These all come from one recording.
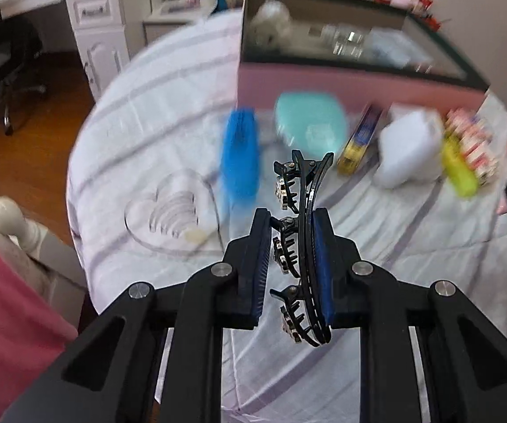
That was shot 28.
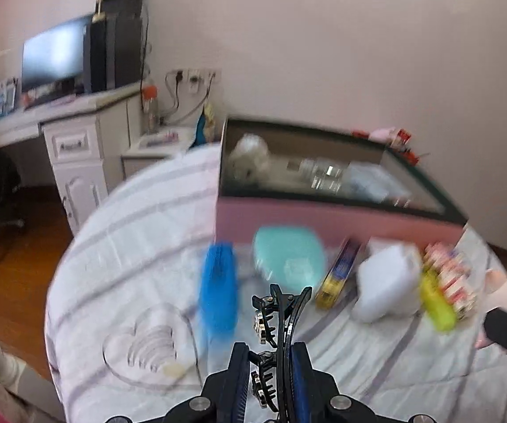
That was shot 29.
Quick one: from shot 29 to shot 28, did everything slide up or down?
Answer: Up
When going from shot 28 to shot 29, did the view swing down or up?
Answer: Up
